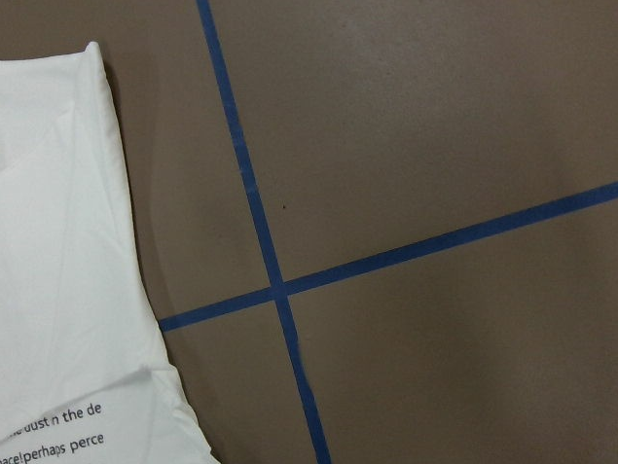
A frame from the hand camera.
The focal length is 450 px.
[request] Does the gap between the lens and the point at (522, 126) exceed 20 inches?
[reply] No.
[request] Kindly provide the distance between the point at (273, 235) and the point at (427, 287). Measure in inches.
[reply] 4.5 inches.
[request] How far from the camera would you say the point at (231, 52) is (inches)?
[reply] 13.7 inches.
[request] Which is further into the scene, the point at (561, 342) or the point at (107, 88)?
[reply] The point at (107, 88).
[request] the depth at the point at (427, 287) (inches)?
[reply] 11.8 inches.
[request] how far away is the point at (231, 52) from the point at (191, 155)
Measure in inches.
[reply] 3.4 inches.
